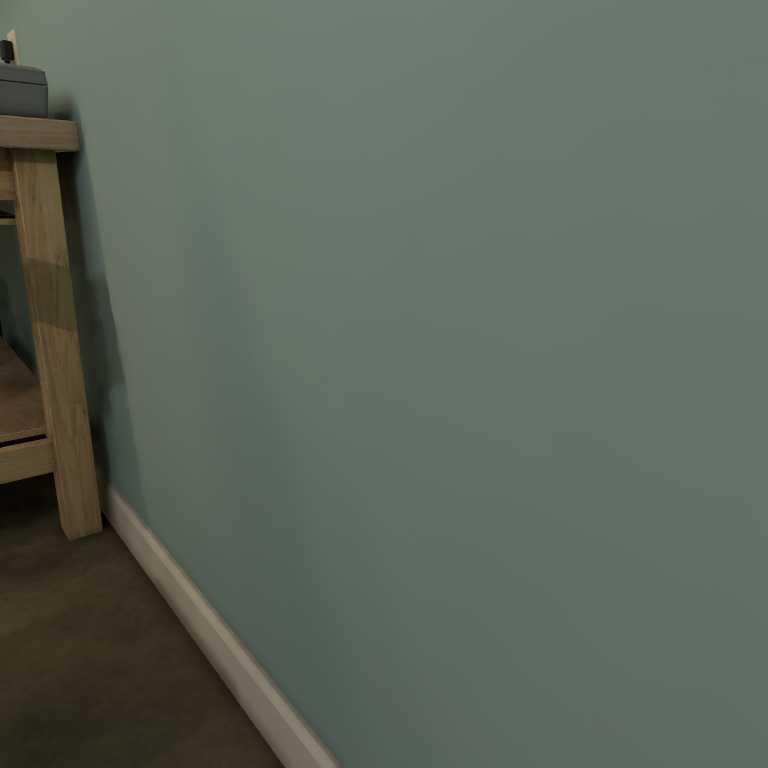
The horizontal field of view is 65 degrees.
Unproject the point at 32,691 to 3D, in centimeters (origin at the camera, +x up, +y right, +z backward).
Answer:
(-47.4, -54.2, -93.5)

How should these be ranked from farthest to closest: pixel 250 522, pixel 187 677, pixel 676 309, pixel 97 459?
pixel 97 459 > pixel 187 677 > pixel 250 522 > pixel 676 309

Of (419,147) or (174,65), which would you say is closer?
(419,147)

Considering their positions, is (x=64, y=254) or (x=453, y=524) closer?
(x=453, y=524)

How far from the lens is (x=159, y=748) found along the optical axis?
2.788ft

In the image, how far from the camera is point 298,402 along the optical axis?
65.6 cm

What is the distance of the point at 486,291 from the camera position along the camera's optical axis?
1.393ft

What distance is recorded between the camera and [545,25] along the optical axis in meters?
0.35

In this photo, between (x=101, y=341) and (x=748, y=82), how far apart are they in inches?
47.70

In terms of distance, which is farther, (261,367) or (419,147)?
(261,367)

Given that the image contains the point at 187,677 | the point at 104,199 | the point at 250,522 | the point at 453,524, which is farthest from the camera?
the point at 104,199

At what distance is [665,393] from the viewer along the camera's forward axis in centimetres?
33.7

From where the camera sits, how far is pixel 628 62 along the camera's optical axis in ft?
1.05

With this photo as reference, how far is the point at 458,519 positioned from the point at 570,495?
11.5cm

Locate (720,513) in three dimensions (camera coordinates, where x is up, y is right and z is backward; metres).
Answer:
(-0.069, 0.180, -0.325)

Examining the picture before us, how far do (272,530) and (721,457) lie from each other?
564 millimetres

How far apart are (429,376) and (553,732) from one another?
28.0 cm

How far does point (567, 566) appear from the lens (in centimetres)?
41.1

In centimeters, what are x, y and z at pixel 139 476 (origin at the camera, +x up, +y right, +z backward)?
(-18.2, -48.0, -119.0)

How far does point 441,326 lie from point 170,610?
91.5 cm

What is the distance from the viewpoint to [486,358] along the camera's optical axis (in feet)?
1.43

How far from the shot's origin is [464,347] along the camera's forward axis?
1.477ft

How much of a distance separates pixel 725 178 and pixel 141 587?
1.20 m
